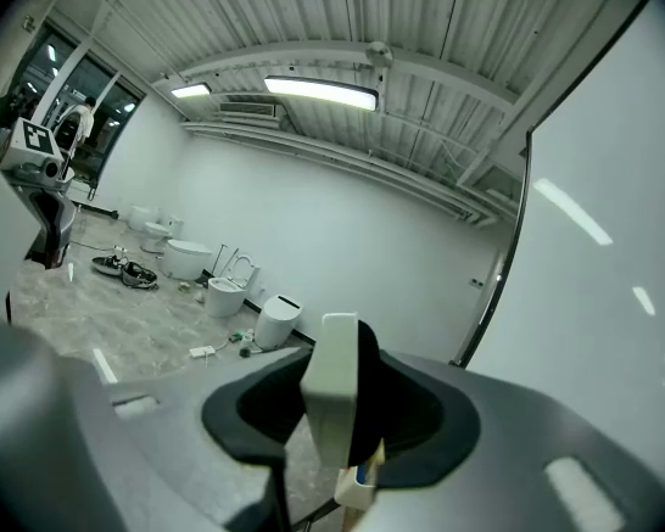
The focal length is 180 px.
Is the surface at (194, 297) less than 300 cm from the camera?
Yes
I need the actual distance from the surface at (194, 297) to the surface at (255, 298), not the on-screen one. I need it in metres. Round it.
0.87 m
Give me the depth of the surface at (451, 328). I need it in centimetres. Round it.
214 cm
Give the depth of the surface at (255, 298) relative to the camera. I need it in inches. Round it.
106 in
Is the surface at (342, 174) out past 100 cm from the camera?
Yes
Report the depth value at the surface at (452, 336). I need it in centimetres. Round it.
212 cm
